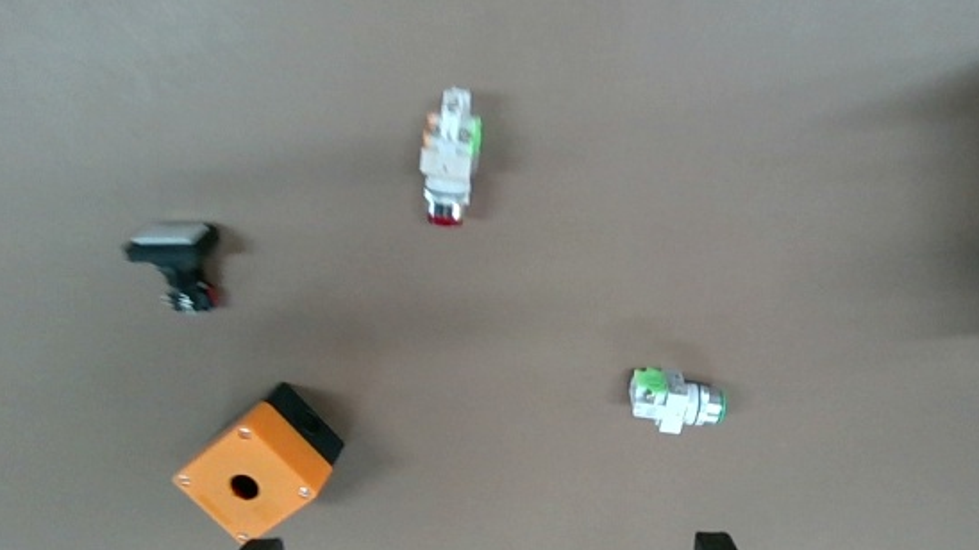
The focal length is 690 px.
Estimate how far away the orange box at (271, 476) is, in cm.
47.3
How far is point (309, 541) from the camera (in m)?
0.572
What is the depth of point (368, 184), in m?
0.460
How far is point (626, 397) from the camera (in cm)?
50.4
